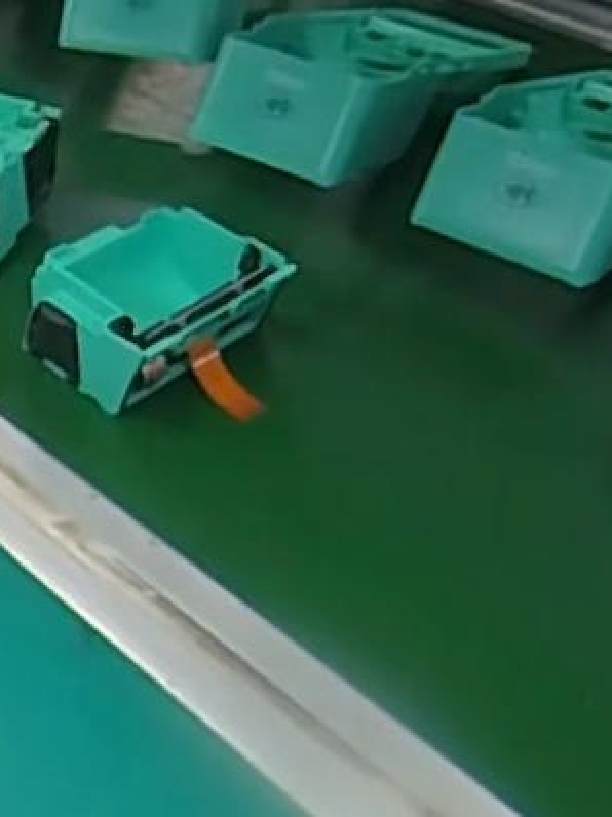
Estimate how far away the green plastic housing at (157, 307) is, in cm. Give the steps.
Edge pixels: (46, 368), (256, 239)
Actual size ≈ 9.0 cm
Apparent size = √((256 - 46)² + (368 - 239)²) = 246 px
Focal length ≈ 1250 px
Distance from the camera = focal length · actual size / apparent size = 1250 · 9.0 / 246 = 45.7 cm
